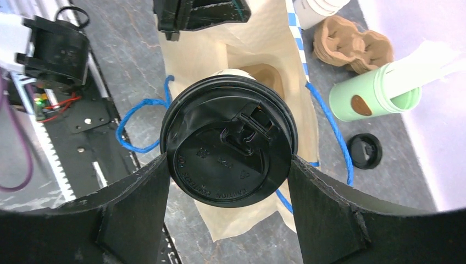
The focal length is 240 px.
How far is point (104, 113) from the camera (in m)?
0.44
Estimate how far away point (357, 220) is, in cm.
6.6
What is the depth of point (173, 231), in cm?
46.6
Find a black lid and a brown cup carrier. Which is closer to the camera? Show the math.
Black lid: pixel (228, 135), depth ~ 13.5 cm
Brown cup carrier: pixel (347, 47), depth ~ 57.3 cm
Comparison: 13.5 < 57.3
Closer: black lid
